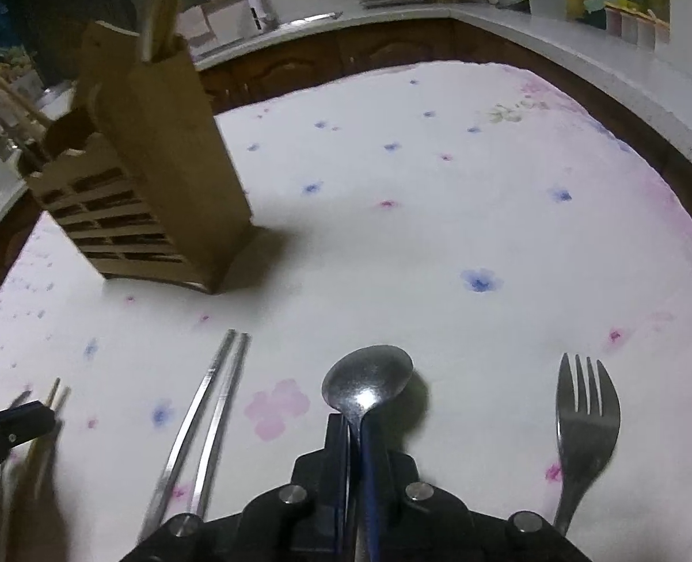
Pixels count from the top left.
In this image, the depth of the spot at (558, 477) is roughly 9.7 centimeters.
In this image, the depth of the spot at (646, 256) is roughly 14.9 centimeters.
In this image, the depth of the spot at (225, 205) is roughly 20.6 centimeters.
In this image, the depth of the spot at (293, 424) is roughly 13.6 centimeters.
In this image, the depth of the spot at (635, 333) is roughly 12.3 centimeters.
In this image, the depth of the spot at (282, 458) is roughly 12.7 centimeters.
